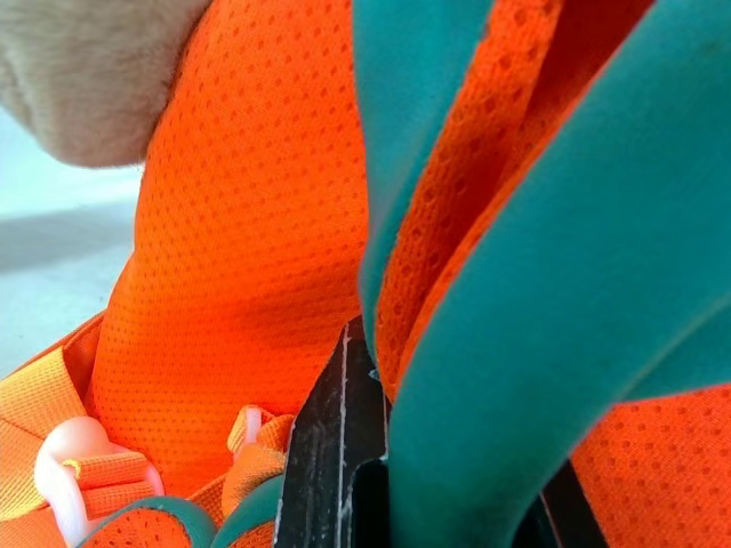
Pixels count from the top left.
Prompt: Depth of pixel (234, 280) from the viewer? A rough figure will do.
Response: Around 10 centimetres.

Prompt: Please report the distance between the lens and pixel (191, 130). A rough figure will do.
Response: Roughly 10 centimetres from the viewpoint.

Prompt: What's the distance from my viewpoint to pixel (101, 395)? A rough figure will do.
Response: Roughly 13 centimetres from the viewpoint.

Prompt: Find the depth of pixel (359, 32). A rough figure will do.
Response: Roughly 7 centimetres.

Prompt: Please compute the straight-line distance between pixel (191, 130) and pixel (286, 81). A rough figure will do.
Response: Approximately 3 centimetres.

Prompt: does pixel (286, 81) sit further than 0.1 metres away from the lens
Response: No

